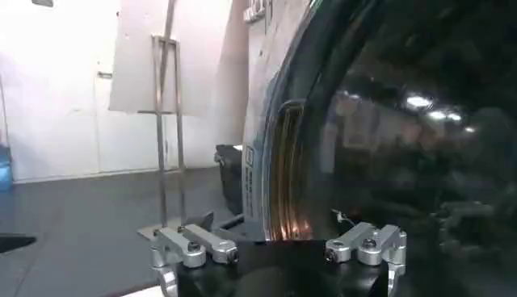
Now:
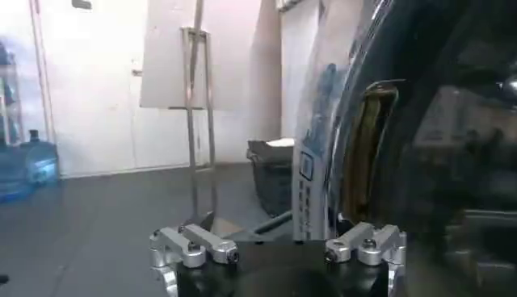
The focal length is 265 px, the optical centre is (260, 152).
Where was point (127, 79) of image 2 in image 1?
[92, 81]
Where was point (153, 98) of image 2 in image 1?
[121, 101]
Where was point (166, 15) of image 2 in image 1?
[136, 23]
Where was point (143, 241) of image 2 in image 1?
[109, 244]
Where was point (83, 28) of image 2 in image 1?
[44, 26]
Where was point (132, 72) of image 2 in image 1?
[98, 74]
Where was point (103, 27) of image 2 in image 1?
[67, 26]
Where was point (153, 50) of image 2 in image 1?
[124, 56]
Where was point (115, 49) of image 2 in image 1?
[80, 50]
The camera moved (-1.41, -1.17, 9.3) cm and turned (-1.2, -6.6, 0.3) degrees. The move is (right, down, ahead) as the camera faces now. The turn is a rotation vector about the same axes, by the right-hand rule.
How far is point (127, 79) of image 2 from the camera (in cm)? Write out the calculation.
Match in image 1: (92, 81)
Lens distortion: small
With the camera's turn undone = (92, 81) rotated by (1.2, 6.6, -0.3) degrees = (131, 80)
Disparity in x = 131 − 127 = 4 px, too small to triangulate
Depth ≈ 274.7 cm
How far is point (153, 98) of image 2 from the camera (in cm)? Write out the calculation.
Match in image 1: (121, 101)
Lens distortion: small
With the camera's turn undone = (121, 101) rotated by (1.2, 6.6, -0.3) degrees = (157, 99)
Disparity in x = 157 − 153 = 4 px, too small to triangulate
Depth ≈ 123.8 cm
